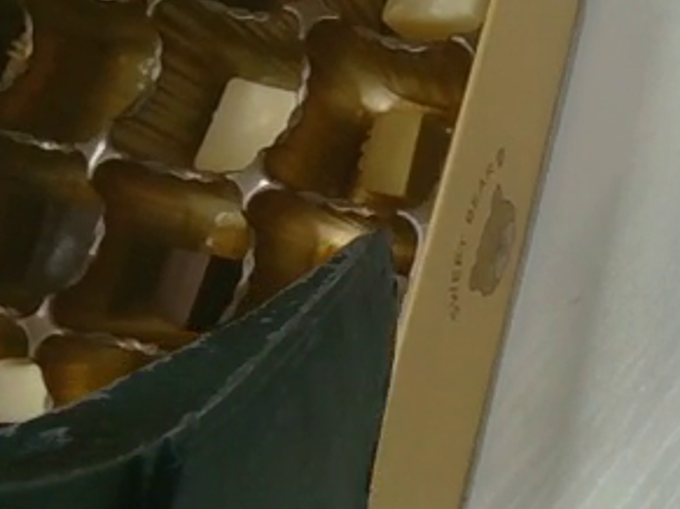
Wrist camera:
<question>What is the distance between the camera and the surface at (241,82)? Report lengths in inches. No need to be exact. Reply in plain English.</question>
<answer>The depth of the surface at (241,82) is 11 inches.</answer>
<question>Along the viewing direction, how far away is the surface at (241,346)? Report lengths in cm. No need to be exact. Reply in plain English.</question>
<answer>The z-distance from the camera to the surface at (241,346) is 11 centimeters.</answer>
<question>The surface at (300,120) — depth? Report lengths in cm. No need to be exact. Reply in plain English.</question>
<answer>The range from the camera to the surface at (300,120) is 25 centimeters.</answer>
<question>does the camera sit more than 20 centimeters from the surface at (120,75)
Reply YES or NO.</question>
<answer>YES</answer>
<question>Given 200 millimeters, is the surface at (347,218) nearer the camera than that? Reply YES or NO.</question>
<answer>NO</answer>
